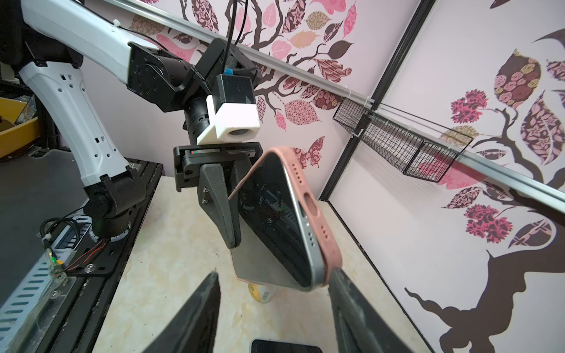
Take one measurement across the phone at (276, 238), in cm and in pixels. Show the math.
Real size ≈ 7.9 cm
Opposite edges: (247, 173), (300, 290)
Size in the image = √((300 − 247)² + (290 − 173)²) = 128 px
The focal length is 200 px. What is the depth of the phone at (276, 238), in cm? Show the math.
Depth = focal length × real size ÷ size in the image = 200 × 7.9 ÷ 128 = 12.3 cm
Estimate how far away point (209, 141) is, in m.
0.214
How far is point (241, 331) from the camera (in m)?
0.380
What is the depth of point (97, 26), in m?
0.266
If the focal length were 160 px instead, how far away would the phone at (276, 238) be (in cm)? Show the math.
Depth = focal length × real size ÷ size in the image = 160 × 7.9 ÷ 128 = 9.9 cm
